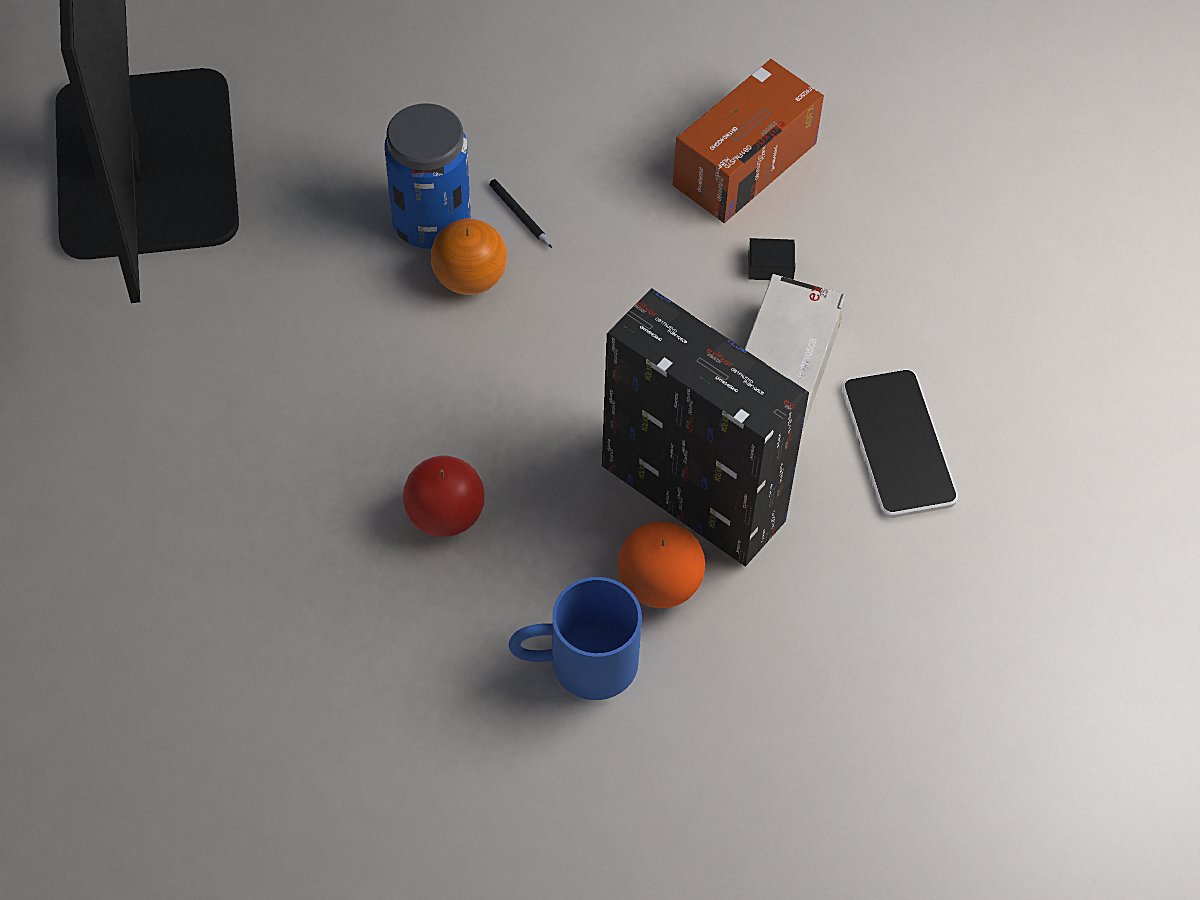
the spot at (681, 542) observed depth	1.9 metres
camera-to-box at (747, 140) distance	2.1 metres
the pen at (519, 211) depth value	2.1 metres
